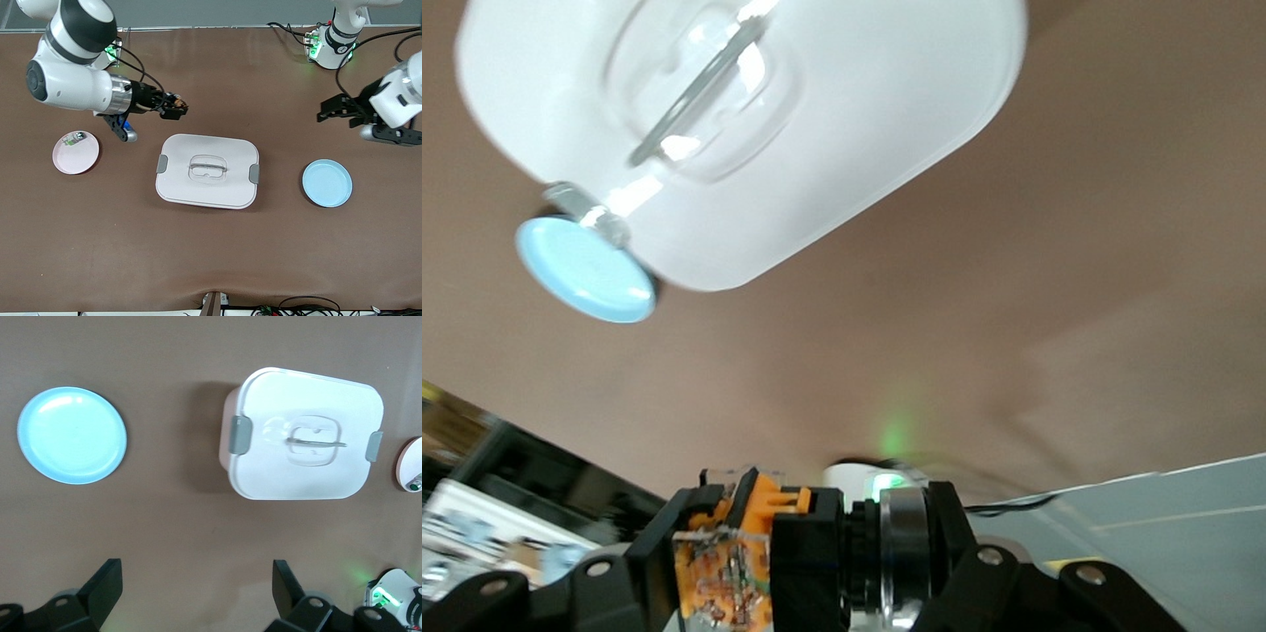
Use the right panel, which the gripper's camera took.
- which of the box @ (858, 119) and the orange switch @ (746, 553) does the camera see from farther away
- the box
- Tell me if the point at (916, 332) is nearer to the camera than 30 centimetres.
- no
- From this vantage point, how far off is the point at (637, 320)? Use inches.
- 29.0 inches.
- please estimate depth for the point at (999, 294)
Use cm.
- Around 56.3 centimetres.
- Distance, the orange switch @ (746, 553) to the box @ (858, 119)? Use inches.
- About 9.5 inches.
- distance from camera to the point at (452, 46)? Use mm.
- I'd say 501 millimetres.
